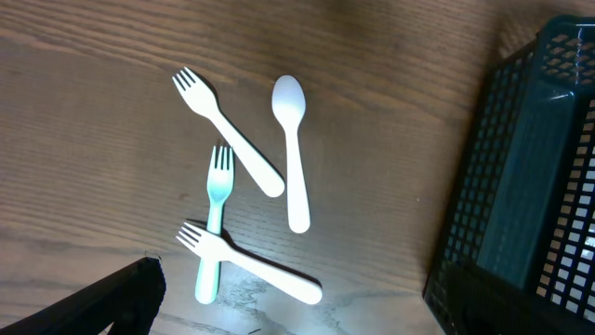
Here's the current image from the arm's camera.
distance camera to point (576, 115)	0.314 meters
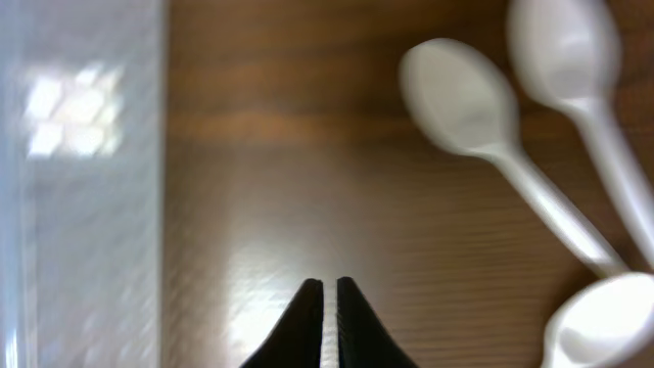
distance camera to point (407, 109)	0.170 meters
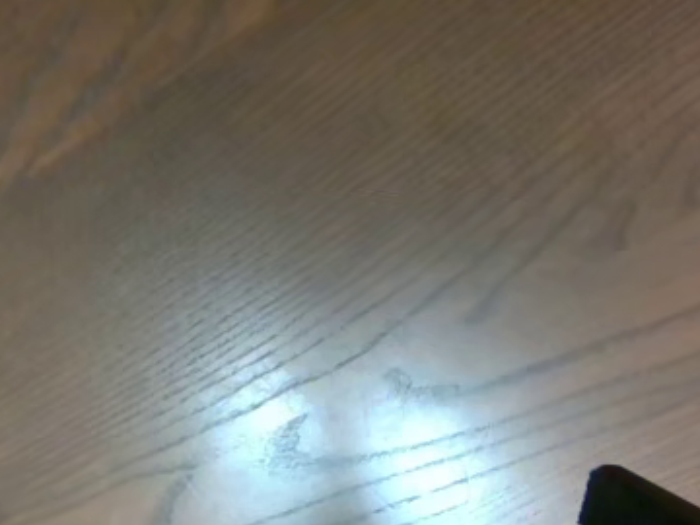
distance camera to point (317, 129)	0.294 meters
